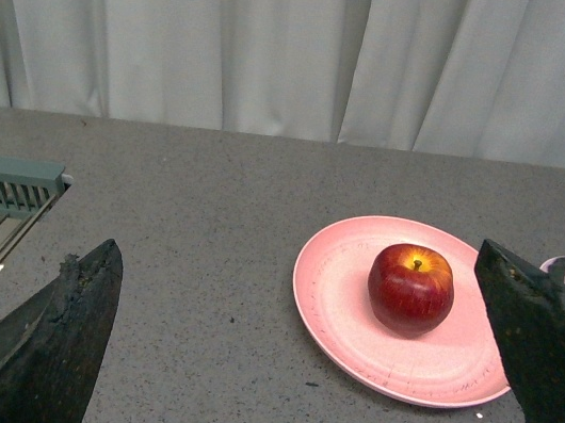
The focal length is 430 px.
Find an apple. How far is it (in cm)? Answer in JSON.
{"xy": [410, 287], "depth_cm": 36.7}
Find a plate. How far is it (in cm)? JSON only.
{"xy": [449, 367], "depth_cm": 38.0}
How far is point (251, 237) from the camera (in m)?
0.517
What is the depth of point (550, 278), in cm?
8.3
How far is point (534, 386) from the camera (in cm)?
8.0
